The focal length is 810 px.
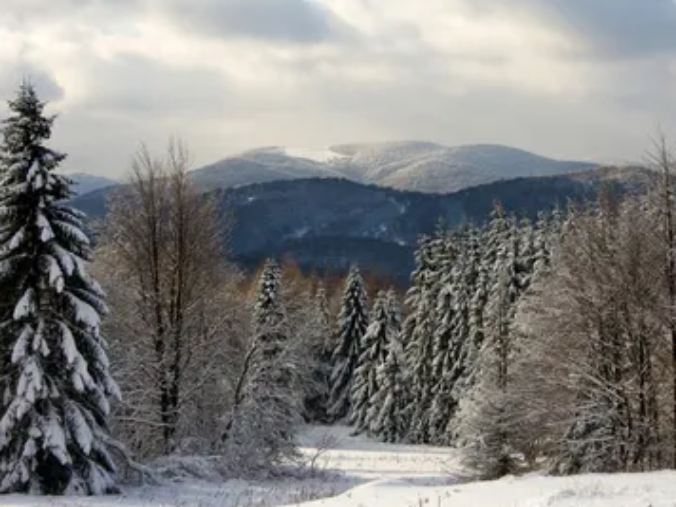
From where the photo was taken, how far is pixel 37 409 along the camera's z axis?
21.8m

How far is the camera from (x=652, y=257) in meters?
27.0

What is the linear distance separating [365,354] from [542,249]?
22.4 m

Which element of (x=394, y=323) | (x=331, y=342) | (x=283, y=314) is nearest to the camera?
(x=283, y=314)

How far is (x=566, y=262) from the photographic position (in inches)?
1169

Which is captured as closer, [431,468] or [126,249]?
[126,249]

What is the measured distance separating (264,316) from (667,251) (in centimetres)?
3368

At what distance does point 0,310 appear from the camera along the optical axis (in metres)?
22.5

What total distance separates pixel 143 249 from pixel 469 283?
29.8m

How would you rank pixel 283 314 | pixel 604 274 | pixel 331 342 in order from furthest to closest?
pixel 331 342 → pixel 283 314 → pixel 604 274

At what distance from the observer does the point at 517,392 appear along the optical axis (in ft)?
102

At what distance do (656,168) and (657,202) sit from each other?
3.94 feet

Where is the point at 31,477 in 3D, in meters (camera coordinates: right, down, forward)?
(-7.63, 5.59, 21.34)

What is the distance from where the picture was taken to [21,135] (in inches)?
894

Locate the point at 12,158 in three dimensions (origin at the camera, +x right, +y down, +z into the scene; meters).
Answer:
(-8.78, -2.60, 22.70)

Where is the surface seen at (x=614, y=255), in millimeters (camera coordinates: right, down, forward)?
(9714, 82, 27583)

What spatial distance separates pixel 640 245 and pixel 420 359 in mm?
32780

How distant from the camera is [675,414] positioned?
2679 cm

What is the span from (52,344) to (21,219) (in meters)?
3.52

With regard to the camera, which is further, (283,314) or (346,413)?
(346,413)

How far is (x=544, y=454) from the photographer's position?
3111 cm

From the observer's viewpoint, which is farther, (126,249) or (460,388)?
(460,388)

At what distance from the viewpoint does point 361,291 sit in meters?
72.2
